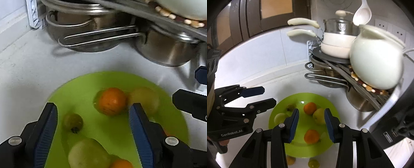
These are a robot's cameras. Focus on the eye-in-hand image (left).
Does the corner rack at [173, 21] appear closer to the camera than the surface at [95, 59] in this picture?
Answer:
yes
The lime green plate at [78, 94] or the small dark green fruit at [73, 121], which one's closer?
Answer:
Closer: the small dark green fruit
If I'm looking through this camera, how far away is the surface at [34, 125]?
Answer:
Looks like 9.4 centimetres.
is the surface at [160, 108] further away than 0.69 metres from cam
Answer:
no
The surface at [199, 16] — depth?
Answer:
The depth is 23.1 centimetres.
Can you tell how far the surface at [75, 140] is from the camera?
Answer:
Somewhere near 24.6 centimetres.
